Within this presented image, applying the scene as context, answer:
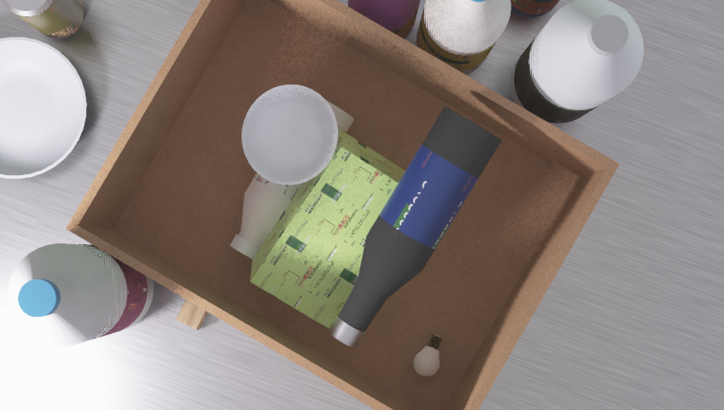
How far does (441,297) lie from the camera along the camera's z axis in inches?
53.09

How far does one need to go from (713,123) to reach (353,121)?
0.369m

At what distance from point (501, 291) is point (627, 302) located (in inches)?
5.12

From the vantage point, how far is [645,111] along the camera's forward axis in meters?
1.360

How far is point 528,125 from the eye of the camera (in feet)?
3.978

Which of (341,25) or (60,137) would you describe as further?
(60,137)

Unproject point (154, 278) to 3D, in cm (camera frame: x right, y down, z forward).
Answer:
(-18.5, 6.6, 118.2)

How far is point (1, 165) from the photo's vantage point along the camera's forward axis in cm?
133.7

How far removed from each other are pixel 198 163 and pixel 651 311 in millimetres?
487

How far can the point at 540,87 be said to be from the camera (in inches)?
46.69

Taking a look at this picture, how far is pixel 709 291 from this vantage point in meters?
1.353

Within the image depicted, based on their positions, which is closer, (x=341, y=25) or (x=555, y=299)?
(x=341, y=25)

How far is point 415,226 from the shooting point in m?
1.173

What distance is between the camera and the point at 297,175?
4.078 feet

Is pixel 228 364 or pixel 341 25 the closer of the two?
pixel 341 25

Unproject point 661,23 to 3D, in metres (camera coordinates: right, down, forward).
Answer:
(0.308, -0.187, 1.363)

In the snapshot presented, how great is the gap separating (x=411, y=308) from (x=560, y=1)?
1.153 ft
